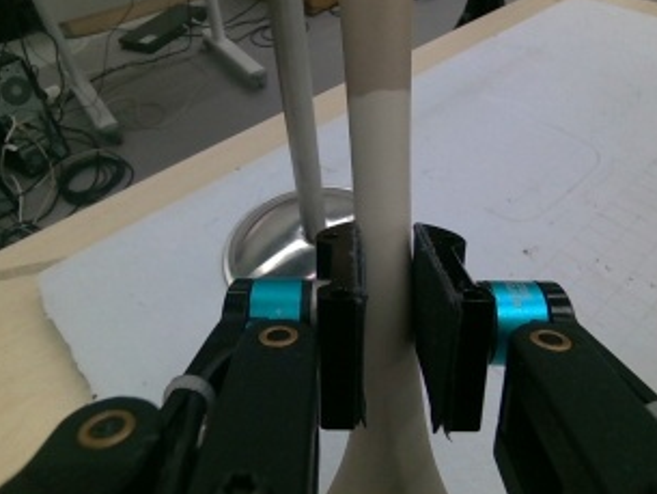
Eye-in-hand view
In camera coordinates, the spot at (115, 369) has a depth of 31 cm.
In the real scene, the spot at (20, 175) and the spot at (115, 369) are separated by 140 cm, point to point.
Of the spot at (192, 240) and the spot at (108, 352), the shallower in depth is the spot at (108, 352).
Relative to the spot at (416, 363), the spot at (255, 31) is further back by 202 cm.
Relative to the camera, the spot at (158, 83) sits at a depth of 186 cm.
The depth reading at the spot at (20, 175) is 143 cm.
